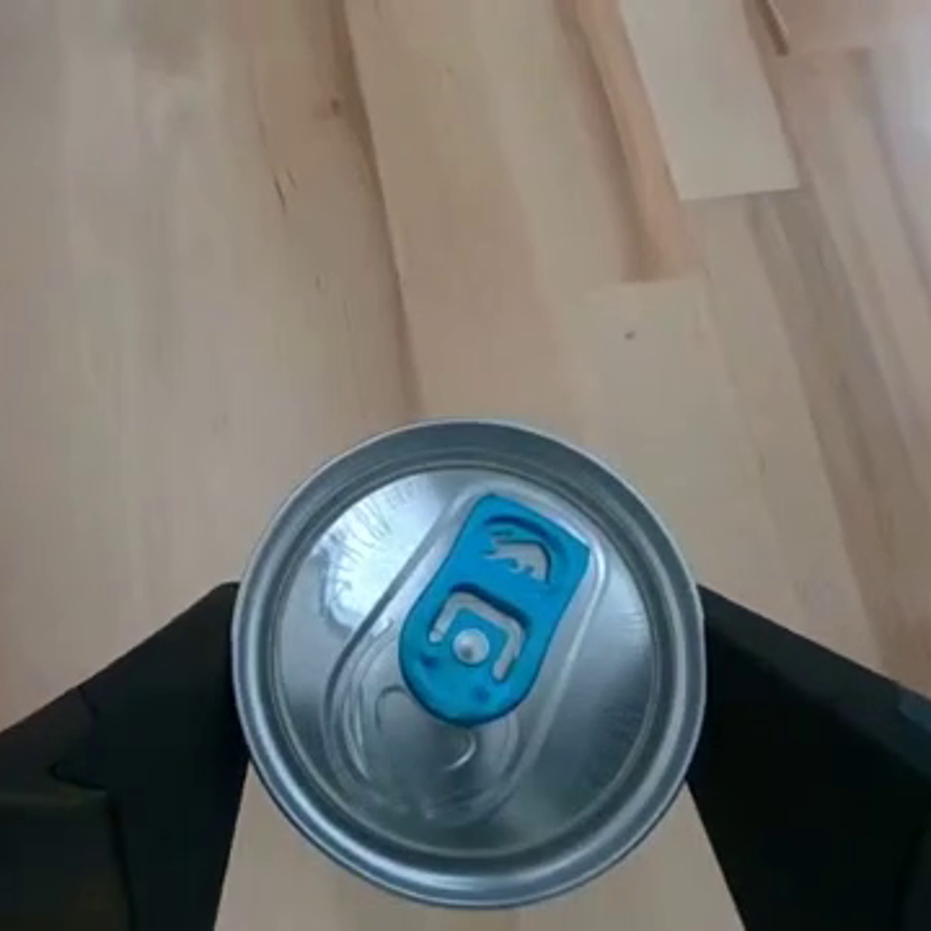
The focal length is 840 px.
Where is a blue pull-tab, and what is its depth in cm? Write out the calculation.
Position in the image: (479, 629)
Edge pixels: (437, 714), (537, 515)
Apparent span = sqrt((537 - 437)**2 + (714 - 515)**2) = 223 px
Actual span ~ 2.4 cm
Distance = focal length * actual span / apparent span = 840 * 2.4 / 223 = 9.0 cm
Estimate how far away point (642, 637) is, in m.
0.09
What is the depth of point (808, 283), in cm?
25.7
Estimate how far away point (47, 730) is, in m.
0.07
